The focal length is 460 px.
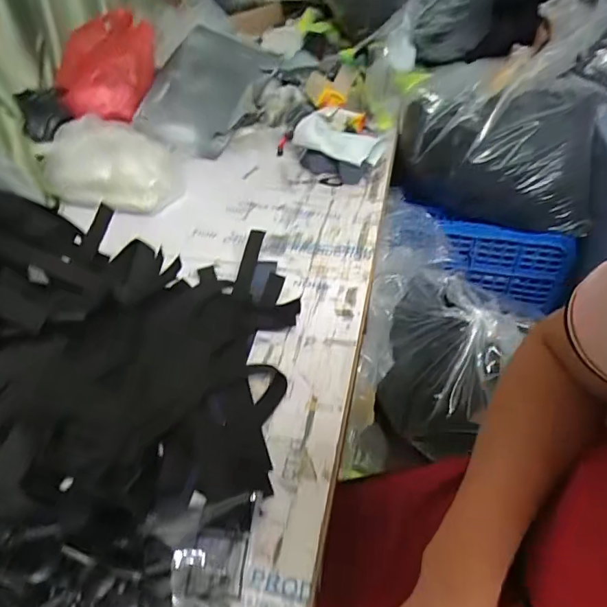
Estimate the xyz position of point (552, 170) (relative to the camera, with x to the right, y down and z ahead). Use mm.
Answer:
(497, -265, 916)

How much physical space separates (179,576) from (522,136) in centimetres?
92.6

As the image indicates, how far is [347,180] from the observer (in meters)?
0.82

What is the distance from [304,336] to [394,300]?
0.46 meters

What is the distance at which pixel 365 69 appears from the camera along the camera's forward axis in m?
0.96

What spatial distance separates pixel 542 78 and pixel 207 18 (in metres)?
0.71

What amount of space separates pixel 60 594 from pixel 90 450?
103mm

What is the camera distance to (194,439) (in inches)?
17.45

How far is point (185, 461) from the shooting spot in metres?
0.42

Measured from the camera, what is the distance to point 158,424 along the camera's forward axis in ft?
1.43

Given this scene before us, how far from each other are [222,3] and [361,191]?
99.6 centimetres

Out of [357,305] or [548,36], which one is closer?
[357,305]

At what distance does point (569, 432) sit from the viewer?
33.6cm

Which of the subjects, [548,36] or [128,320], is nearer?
[128,320]

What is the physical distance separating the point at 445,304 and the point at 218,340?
0.47m

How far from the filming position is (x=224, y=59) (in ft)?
3.44

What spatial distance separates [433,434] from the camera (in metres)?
0.87

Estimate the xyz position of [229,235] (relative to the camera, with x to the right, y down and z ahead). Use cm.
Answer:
(-11.6, -10.7, 71.8)

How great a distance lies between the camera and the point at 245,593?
35.4 centimetres

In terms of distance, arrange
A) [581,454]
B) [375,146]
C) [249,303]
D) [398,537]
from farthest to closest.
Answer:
[375,146] → [249,303] → [398,537] → [581,454]

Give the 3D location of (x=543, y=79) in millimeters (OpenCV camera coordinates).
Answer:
(475, -443, 907)

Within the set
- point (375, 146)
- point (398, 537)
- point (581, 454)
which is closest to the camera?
point (581, 454)

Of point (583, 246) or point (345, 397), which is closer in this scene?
point (345, 397)
